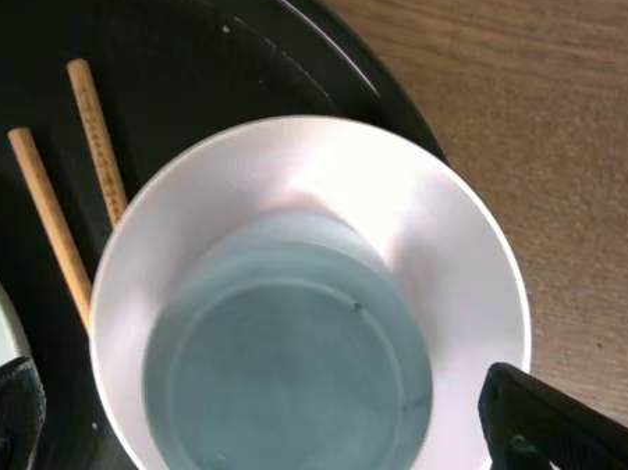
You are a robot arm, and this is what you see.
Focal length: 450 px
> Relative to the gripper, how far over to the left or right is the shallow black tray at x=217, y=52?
left 1.5 cm
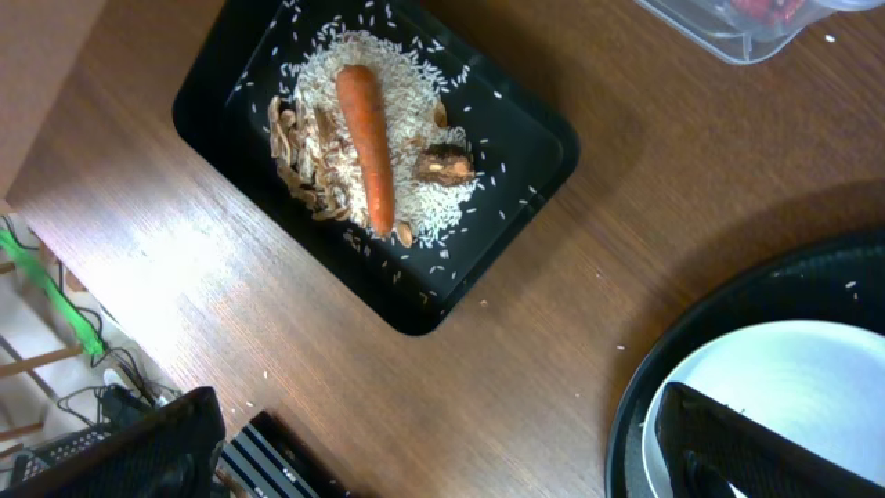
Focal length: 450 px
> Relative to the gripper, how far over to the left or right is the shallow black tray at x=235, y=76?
left 17.3 cm
